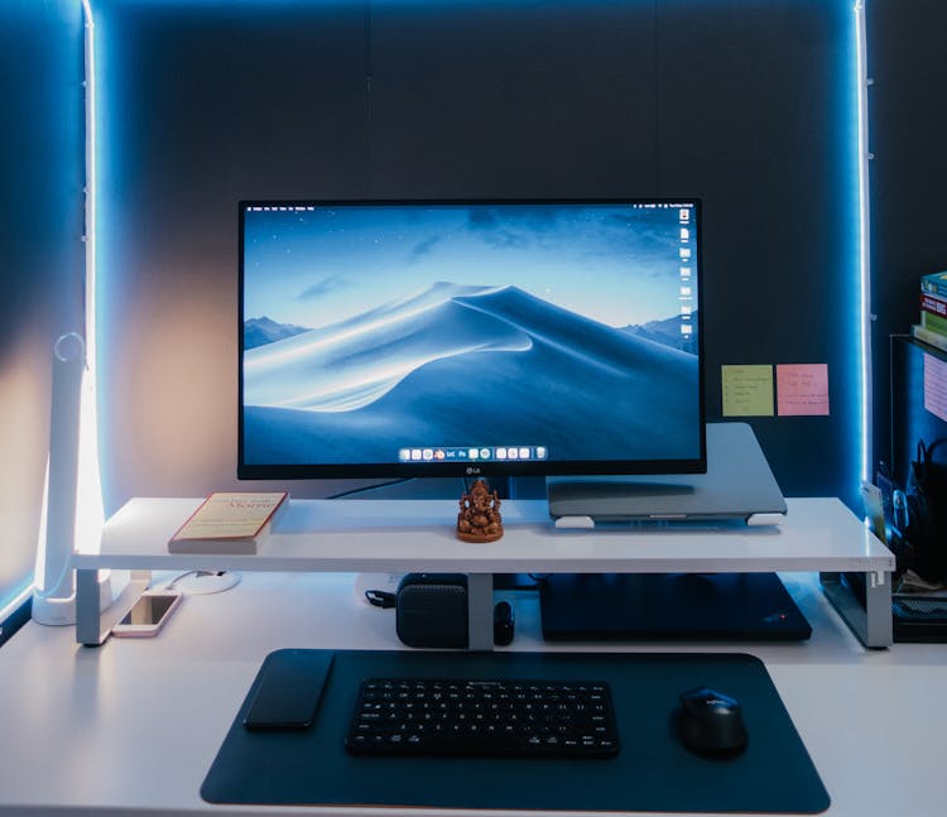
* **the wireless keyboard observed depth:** 5.0 ft.
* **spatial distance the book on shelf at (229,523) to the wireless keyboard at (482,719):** 1.5 ft.
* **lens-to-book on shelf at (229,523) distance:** 5.8 ft.
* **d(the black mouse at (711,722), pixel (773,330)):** 2.5 ft.
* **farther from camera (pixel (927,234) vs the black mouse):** Pixel (927,234).
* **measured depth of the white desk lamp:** 5.8 ft.
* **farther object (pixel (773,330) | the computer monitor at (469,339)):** Pixel (773,330).
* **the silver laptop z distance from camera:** 5.9 ft.
